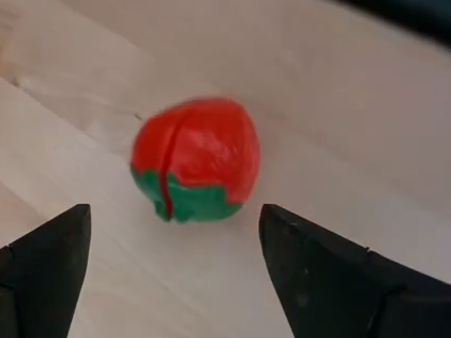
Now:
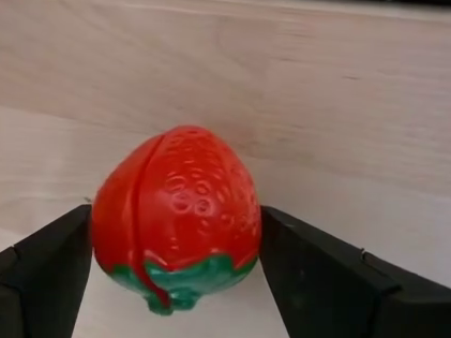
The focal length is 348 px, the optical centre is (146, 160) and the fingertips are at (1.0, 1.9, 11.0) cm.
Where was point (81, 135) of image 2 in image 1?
[150, 66]
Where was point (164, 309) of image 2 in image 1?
[166, 216]
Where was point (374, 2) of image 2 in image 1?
[420, 34]
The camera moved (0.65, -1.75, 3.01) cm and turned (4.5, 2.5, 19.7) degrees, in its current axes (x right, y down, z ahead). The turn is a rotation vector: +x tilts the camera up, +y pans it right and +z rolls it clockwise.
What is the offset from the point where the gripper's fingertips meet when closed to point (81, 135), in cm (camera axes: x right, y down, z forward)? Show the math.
Same point in image 1: (150, 66)
Lens distortion: small
Corrected for the turn = (150, 66) rotated by (-4.5, -2.5, -19.7) degrees = (108, 101)
Disparity in y = 101 − 135 = -34 px
Pixels from centre = 101 − 160 = -59 px
Depth = (focal length × move down − pixels from centre × move ahead) / disparity = (348 × (-1.75) − (-59) × 3.01) / (-34) = (-609 − (-177.59)) / (-34) = -431.41 / (-34) = 12.7 cm
Right of the camera = (x − centre x) × depth / focal length = (81 − 146) × 12.7 / 348 = -2.4 cm
Down from the camera = (y − centre y) × depth / focal length = (135 − 160) × 12.7 / 348 = -0.9 cm
From the fingertips = (right, down, depth) − fingertips = (-2.4, -0.9, 12.7) − (1.0, 1.9, 11.0) = (-3.4, -2.8, 1.7) cm
Is that point where the fingertips would close? no
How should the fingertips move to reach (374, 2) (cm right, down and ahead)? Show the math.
Same point in image 1: (420, 34)
Lens distortion: small
Corrected for the turn = (420, 34) rotated by (-4.5, -2.5, -19.7) degrees = (338, -10)
Disparity in x = 338 − 374 = -36 px
Pixels from centre = 338 − 146 = 192 px
Depth = (focal length × move right − pixels from centre × move ahead) / disparity = (348 × 0.65 − 192 × 3.01) / (-36) = (226.2 − 577.92) / (-36) = -351.72 / (-36) = 9.8 cm
Right of the camera = (x − centre x) × depth / focal length = (374 − 146) × 9.8 / 348 = 6.4 cm
Down from the camera = (y − centre y) × depth / focal length = (2 − 160) × 9.8 / 348 = -4.4 cm
From the fingertips = (right, down, depth) − fingertips = (6.4, -4.4, 9.8) − (1.0, 1.9, 11.0) = (5.4, -6.3, -1.2) cm
Is that point where the fingertips would close? no
